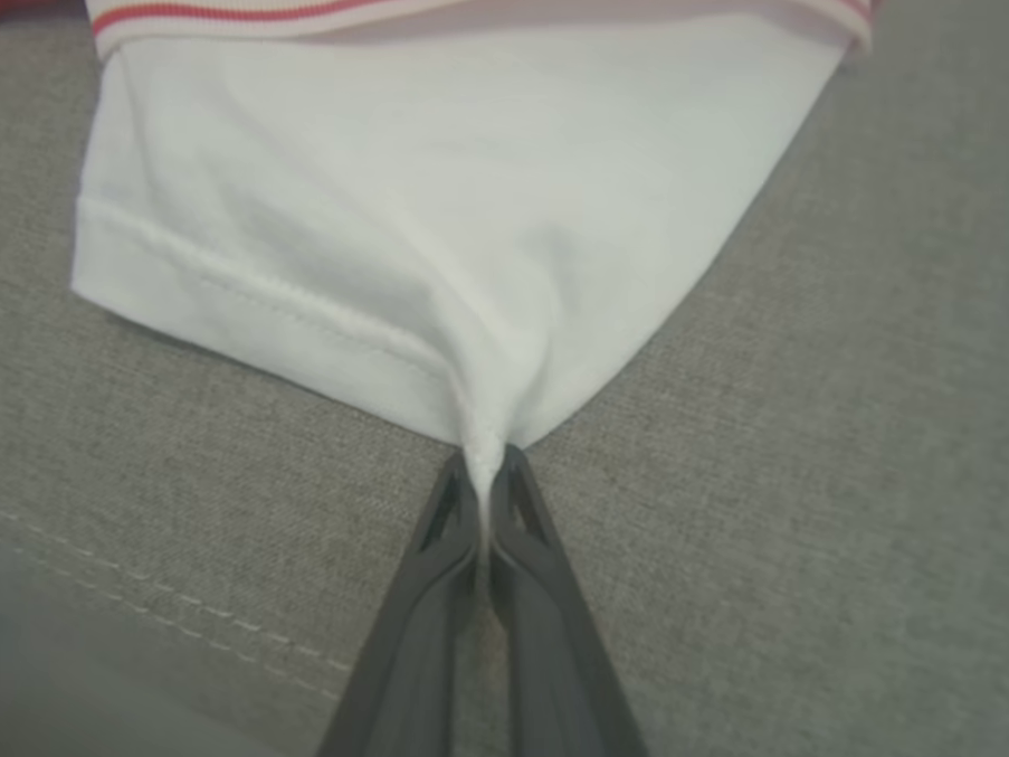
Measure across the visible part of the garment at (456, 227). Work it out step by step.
Physical size ≈ 12.2 cm
Edge pixels: (77, 227), (733, 227)
Size in pixels = 733 - 77 = 656 px
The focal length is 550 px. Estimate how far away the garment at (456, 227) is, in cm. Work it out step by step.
Distance from the camera = focal length × physical size / size in pixels = 550 × 12.2 / 656 = 10.2 cm
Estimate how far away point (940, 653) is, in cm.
8.1
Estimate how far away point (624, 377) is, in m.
0.095
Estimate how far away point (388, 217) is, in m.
0.096
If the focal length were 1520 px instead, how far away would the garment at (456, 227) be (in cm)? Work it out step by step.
Distance from the camera = focal length × physical size / size in pixels = 1520 × 12.2 / 656 = 28.3 cm
